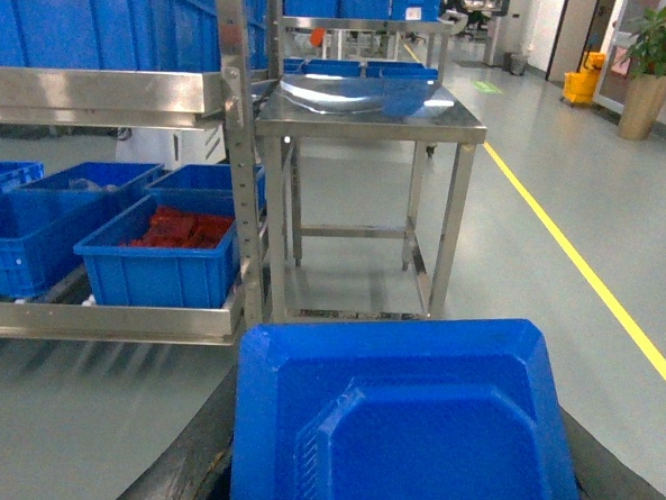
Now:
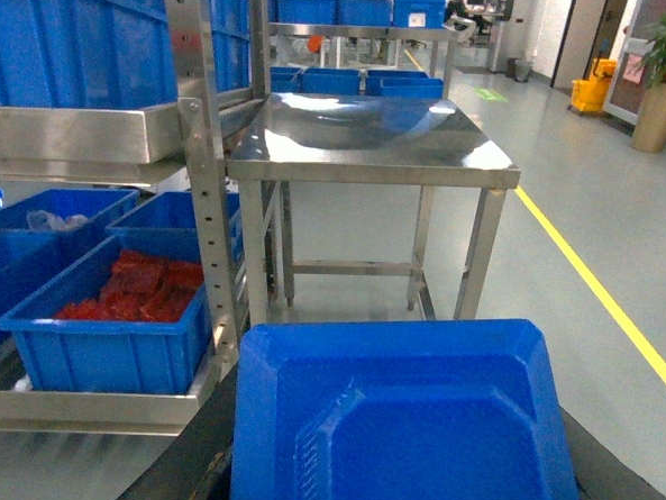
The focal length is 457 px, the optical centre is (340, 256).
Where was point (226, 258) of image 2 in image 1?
[253, 199]
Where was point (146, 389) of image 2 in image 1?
[188, 304]
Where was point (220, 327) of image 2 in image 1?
[247, 258]
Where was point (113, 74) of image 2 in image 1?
[173, 49]
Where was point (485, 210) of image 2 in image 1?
[459, 165]
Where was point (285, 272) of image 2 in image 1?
[294, 237]
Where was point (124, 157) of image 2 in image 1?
[185, 108]
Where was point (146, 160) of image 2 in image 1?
[202, 110]
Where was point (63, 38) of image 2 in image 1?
[145, 20]
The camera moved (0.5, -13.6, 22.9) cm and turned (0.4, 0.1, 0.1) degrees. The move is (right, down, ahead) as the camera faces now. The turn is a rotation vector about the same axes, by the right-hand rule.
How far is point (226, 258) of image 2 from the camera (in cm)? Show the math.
Same point in image 1: (253, 199)
Lens distortion: small
Corrected for the turn = (253, 199) rotated by (-0.4, -0.1, -0.1) degrees = (252, 202)
Disparity in y = 202 - 258 = -56 px
Pixels from centre = 202 - 256 = -54 px
Depth = (focal length * move down - pixels from centre * move ahead) / disparity = (457 * (-13.6) - (-54) * 22.9) / (-56) = (-6215.2 - (-1236.6)) / (-56) = -4978.6 / (-56) = 88.9 cm
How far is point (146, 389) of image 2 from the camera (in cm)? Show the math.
Same point in image 1: (188, 304)
Lens distortion: small
Corrected for the turn = (188, 304) rotated by (-0.4, -0.1, -0.1) degrees = (187, 308)
Disparity in y = 308 - 389 = -81 px
Pixels from centre = 308 - 256 = 52 px
Depth = (focal length * move down - pixels from centre * move ahead) / disparity = (457 * (-13.6) - 52 * 22.9) / (-81) = (-6215.2 - 1190.8) / (-81) = -7406 / (-81) = 91.4 cm
